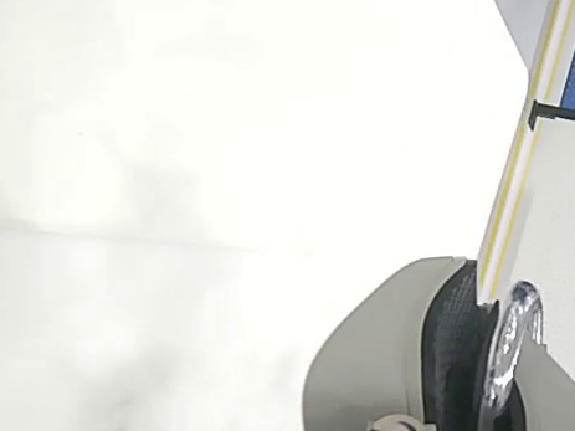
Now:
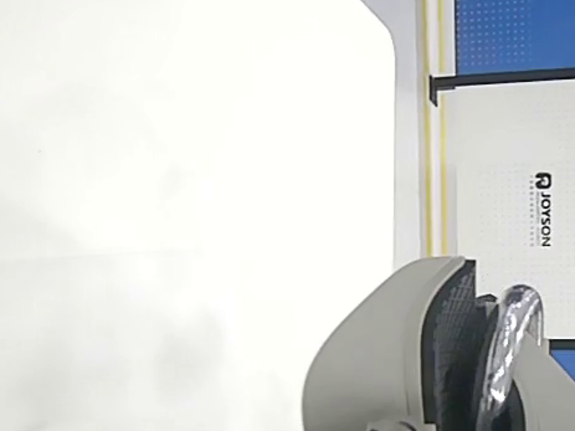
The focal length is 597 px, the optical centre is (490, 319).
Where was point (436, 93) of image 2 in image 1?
[535, 119]
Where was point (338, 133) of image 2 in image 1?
[457, 162]
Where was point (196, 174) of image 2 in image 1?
[330, 185]
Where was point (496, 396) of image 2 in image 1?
moved
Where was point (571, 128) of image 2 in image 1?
out of view
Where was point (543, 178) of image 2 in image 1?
out of view
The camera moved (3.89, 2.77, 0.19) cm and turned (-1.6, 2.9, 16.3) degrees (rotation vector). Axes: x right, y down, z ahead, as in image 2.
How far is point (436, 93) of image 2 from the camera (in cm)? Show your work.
Match in image 1: (535, 119)
Lens distortion: small
With the camera's turn undone = (535, 119) rotated by (1.6, -2.9, -16.3) degrees = (445, 100)
Shift in x = 445 - 436 = 9 px, too small to triangulate
Estimated depth ≈ 318.7 cm
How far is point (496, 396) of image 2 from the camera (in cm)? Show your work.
Match in image 1: it moved, so can't triangulate
Estimated depth ≈ 11.2 cm
